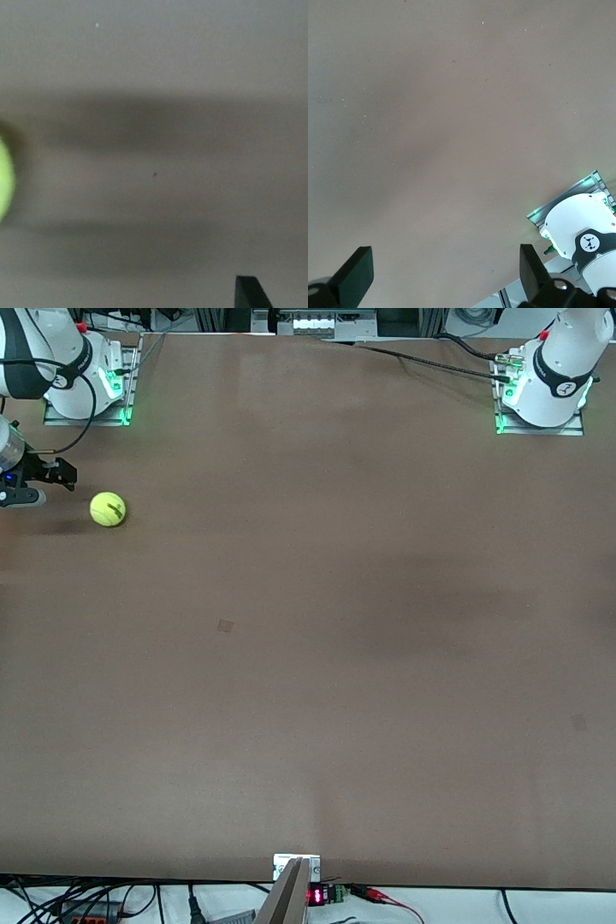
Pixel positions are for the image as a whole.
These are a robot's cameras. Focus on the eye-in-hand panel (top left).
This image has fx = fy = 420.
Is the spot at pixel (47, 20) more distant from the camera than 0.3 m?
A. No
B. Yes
A. No
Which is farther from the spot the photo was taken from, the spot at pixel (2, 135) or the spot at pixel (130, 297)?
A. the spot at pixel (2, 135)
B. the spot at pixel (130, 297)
B. the spot at pixel (130, 297)
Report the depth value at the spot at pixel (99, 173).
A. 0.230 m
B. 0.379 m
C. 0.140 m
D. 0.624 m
A. 0.230 m
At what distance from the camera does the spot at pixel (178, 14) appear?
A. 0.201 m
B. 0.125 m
A. 0.201 m
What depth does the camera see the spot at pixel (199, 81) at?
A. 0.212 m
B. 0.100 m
A. 0.212 m
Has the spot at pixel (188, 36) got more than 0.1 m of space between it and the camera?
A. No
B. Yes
B. Yes
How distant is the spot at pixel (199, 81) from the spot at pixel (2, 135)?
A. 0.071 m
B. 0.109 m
B. 0.109 m
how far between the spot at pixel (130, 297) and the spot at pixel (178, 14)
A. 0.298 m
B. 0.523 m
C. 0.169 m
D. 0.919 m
C. 0.169 m
